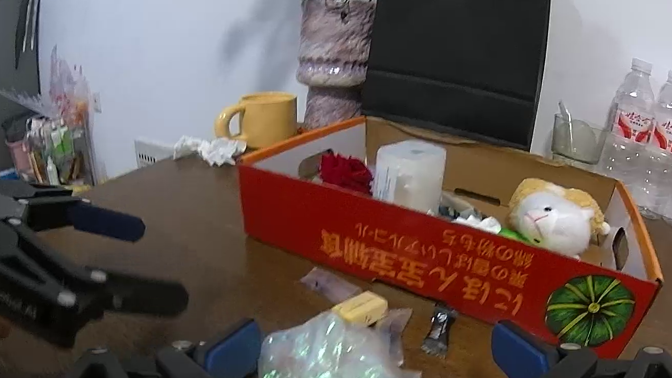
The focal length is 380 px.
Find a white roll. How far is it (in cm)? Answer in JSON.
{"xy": [411, 174], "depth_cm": 30.5}
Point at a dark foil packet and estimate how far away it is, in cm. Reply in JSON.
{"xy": [438, 327], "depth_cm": 24.5}
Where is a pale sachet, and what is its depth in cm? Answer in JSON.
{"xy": [325, 282], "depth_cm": 28.1}
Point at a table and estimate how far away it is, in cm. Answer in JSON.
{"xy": [192, 217], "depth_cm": 36.4}
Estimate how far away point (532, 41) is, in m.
0.415
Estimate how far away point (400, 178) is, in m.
0.305
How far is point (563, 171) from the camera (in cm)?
39.8
